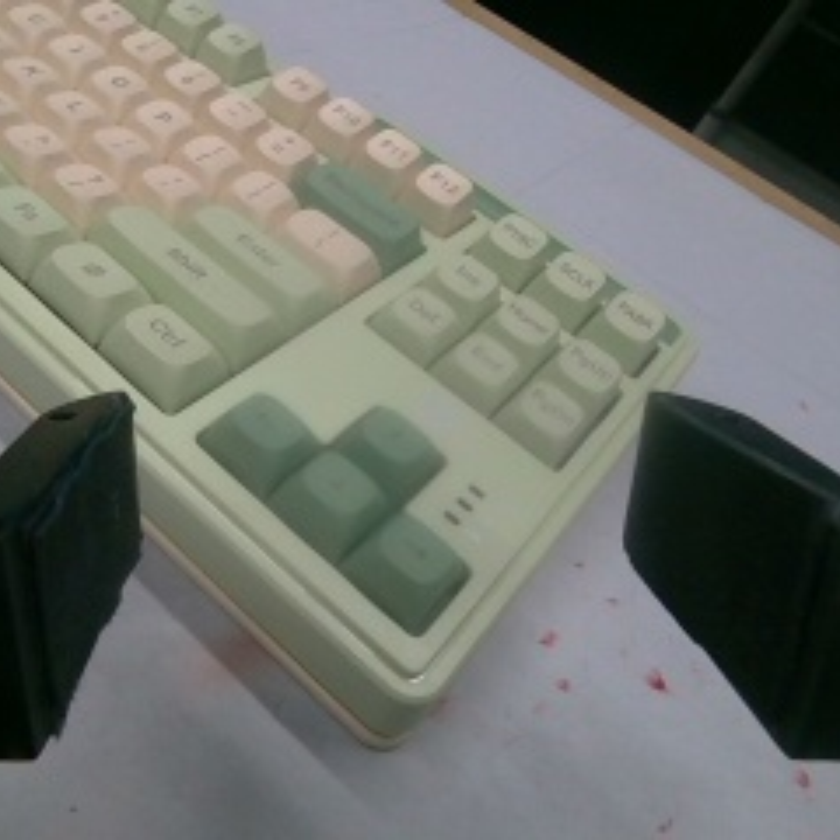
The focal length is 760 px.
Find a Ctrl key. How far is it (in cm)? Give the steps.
Position in the image: (169, 358)
Opposite edges: (127, 318), (201, 392)
Size in pixels = sqrt((201 - 127)^2 + (392 - 318)^2) = 105 px
Physical size ≈ 2.2 cm
Distance from the camera = focal length * physical size / size in pixels = 760 * 2.2 / 105 = 15.9 cm
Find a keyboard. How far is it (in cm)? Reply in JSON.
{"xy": [180, 236], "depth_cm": 18.0}
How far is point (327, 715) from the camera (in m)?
0.15
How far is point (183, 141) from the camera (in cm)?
20.9
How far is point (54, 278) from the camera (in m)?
0.16
